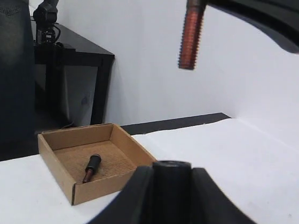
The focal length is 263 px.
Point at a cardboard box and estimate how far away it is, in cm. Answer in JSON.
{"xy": [104, 184], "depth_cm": 40.7}
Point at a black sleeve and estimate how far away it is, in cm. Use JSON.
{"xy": [170, 214], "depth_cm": 10.6}
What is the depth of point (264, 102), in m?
0.82
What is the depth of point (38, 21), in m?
1.16
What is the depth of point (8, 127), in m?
1.04
